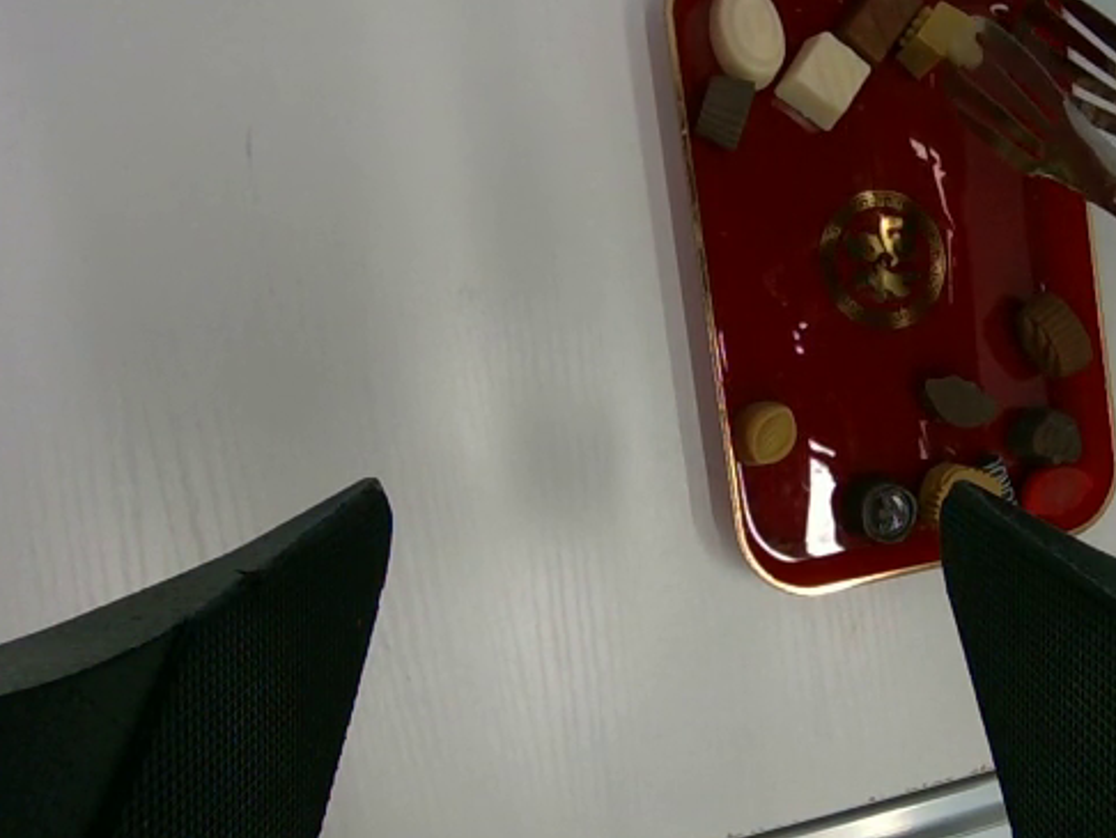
camera to the red tray distance pls
Answer in m.
0.348

narrower than 0.05 m, the cream square seen at (823, 83)?
Yes

How far off is the cream square seen at (823, 83) from whoever took this picture (m)?
0.333

